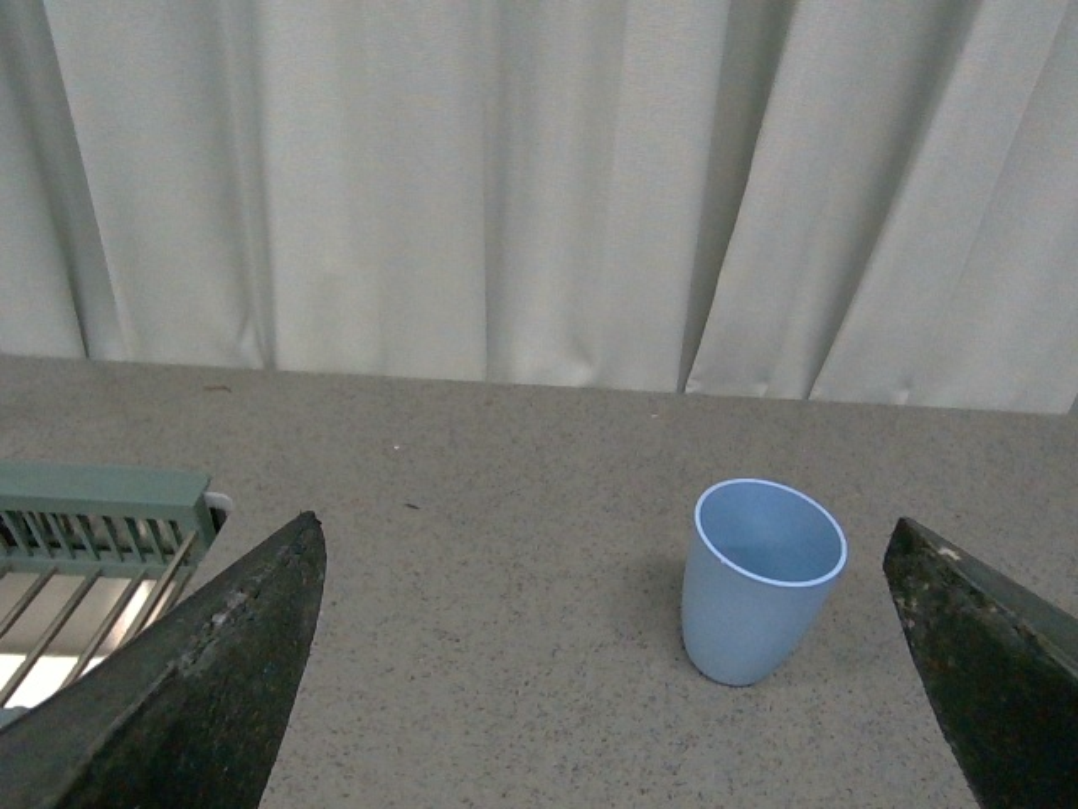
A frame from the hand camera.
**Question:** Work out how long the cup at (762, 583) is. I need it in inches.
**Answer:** Roughly 4.6 inches at its longest.

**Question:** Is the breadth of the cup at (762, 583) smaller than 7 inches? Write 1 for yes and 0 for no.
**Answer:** 1

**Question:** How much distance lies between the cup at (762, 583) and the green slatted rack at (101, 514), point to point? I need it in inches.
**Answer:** About 18.1 inches, straight-line.

